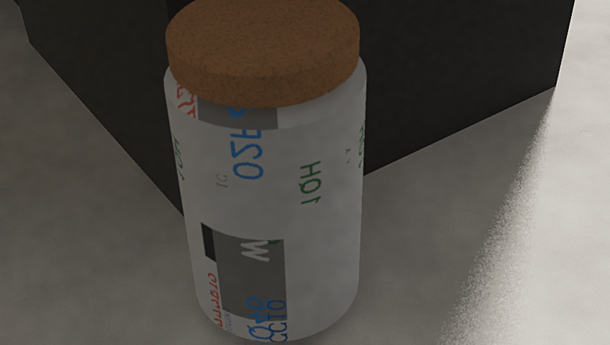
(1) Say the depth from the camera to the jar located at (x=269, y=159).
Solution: around 24.6 cm
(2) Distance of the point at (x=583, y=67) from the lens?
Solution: around 48.5 cm
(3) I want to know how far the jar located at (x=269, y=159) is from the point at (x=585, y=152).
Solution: around 23.5 cm
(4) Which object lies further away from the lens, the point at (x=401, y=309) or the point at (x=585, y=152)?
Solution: the point at (x=585, y=152)
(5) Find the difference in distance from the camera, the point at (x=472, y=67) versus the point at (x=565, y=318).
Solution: around 8.9 cm
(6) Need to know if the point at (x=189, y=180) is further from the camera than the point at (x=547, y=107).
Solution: no
